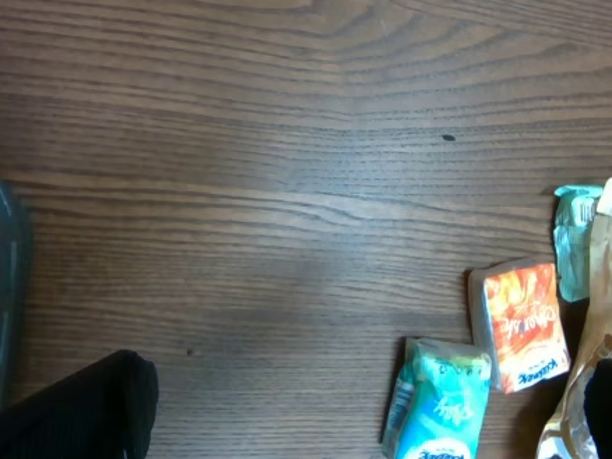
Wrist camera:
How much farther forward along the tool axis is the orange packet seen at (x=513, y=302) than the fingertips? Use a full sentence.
To be level with the orange packet seen at (x=513, y=302), the gripper must still advance 15.5 cm.

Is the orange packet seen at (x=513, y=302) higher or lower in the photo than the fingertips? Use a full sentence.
In the photo, the orange packet seen at (x=513, y=302) appears higher than the fingertips.

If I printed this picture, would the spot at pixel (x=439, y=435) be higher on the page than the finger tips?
No.

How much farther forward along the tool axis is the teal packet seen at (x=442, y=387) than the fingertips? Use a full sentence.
To be level with the teal packet seen at (x=442, y=387), the gripper must still advance 11.8 cm.

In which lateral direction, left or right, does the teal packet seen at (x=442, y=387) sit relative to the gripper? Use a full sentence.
To center on the teal packet seen at (x=442, y=387), the arm must translate right.

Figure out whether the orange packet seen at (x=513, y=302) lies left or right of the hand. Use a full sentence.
To grasp the orange packet seen at (x=513, y=302), the jaws have to slide right.

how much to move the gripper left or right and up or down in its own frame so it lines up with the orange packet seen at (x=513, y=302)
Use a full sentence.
The gripper should go 8.9 cm to the right and 9.5 cm down.

